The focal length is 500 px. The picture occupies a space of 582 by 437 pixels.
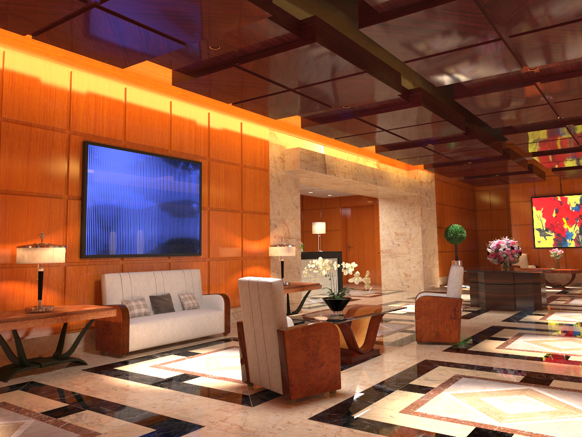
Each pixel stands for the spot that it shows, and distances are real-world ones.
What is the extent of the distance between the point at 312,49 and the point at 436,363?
3.51 meters

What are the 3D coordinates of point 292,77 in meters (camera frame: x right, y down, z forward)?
(0.02, -1.47, 6.15)

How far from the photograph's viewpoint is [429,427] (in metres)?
3.36

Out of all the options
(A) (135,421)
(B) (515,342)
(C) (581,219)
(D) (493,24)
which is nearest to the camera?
(A) (135,421)

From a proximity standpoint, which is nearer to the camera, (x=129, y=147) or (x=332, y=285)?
(x=129, y=147)

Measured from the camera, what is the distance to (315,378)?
4001 millimetres

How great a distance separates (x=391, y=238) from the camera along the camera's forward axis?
15023 millimetres

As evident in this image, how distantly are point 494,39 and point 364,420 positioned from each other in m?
3.92

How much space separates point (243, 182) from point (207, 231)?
121 centimetres

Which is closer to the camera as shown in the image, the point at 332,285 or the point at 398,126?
the point at 398,126

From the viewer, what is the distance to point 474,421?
3448 millimetres

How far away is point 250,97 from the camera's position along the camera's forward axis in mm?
6915

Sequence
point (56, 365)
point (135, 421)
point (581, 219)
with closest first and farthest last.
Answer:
1. point (135, 421)
2. point (56, 365)
3. point (581, 219)

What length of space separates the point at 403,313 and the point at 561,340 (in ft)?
10.7

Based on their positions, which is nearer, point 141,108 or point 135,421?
point 135,421

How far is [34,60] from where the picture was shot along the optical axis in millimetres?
5858

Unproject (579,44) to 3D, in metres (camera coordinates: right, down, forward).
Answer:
(3.02, -1.61, 5.28)

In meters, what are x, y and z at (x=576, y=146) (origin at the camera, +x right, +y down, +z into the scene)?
(6.03, -1.10, 10.66)

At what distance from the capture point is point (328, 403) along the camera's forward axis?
3917 mm

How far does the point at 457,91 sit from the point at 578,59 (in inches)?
62.7

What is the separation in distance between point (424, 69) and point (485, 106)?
2051mm

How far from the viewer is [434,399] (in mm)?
3963

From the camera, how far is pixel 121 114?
6796 millimetres
